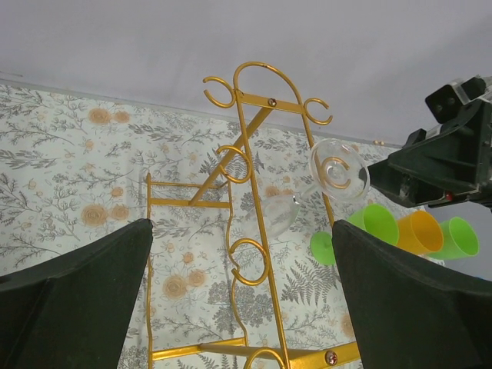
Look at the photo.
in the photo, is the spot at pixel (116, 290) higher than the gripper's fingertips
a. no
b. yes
a
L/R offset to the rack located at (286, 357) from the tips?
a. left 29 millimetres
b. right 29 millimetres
b
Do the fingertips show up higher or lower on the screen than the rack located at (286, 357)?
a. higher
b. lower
a
